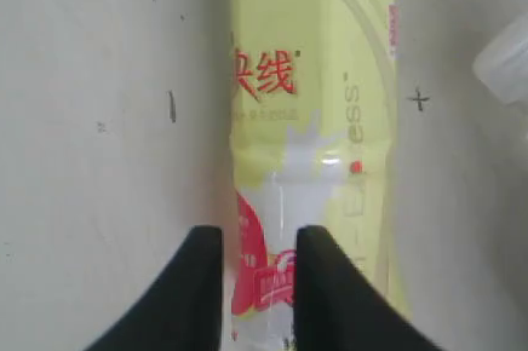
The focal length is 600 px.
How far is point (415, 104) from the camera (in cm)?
26.3
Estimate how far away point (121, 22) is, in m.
0.269
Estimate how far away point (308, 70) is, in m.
0.201
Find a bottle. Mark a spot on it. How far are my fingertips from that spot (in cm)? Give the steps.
Where the fingertips would meet: pixel (263, 272), depth ~ 12.0 cm
Bottle: pixel (314, 79), depth ~ 20.1 cm
Ahead = object depth - fingertip depth = 20.1 - 12.0 = 8.1 cm
Right of the fingertips ~ 1.8 cm
Down from the fingertips ~ -4.2 cm
Straight-line distance = sqrt(ahead**2 + right**2 + down**2) = sqrt(8.1**2 + 1.8**2 + (-4.2)**2) = 9.3 cm
